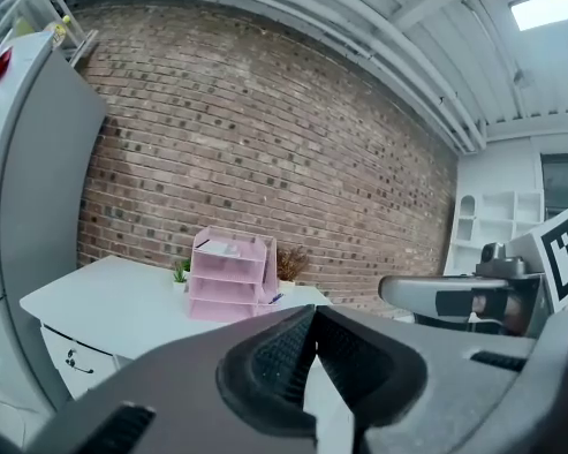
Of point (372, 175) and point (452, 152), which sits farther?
point (452, 152)

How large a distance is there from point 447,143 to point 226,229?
2.63 metres

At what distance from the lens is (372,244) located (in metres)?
1.21

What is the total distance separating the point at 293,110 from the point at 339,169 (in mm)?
473

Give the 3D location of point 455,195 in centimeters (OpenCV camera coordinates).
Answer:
(223.0, -41.5, 160.7)

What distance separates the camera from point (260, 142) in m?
0.90

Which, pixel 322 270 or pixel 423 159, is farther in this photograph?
pixel 423 159

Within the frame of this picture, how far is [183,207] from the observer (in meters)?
0.83

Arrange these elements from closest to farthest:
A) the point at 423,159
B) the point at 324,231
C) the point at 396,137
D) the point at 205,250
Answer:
1. the point at 205,250
2. the point at 324,231
3. the point at 396,137
4. the point at 423,159

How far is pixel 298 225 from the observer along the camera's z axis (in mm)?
1017

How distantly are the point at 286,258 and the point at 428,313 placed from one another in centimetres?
74.6

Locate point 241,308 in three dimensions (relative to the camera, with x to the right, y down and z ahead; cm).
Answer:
(-17.2, 31.6, 64.8)

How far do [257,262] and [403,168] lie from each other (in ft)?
4.71

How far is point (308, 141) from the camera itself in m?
0.97

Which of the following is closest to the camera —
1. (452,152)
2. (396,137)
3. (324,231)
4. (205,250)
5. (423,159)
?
(205,250)

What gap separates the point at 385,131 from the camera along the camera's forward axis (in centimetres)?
114.1

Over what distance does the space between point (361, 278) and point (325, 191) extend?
0.71 m

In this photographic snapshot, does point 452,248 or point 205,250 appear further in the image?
point 452,248

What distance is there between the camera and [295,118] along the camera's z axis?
3.063ft

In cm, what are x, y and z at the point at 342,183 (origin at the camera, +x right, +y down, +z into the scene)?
(38.1, -28.6, 107.3)

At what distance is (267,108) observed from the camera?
0.88m

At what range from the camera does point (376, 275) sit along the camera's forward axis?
125.3cm

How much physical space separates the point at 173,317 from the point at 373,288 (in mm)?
1347
